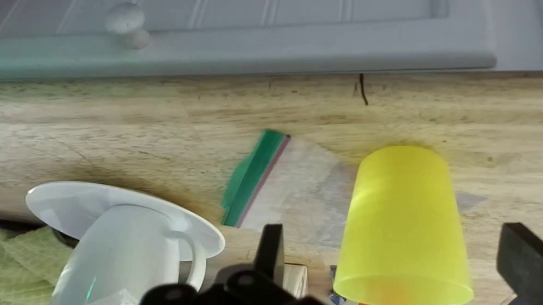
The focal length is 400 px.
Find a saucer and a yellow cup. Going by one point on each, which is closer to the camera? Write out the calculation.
Saucer: pixel (69, 201), depth ≈ 34.0 cm
Yellow cup: pixel (405, 220), depth ≈ 21.1 cm
Comparison: 21.1 < 34.0
Answer: yellow cup
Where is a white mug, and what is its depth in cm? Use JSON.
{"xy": [123, 252], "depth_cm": 31.9}
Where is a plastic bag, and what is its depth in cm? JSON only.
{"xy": [314, 192], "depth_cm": 31.2}
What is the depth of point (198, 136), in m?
0.259
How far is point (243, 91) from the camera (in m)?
0.227
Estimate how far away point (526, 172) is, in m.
0.260
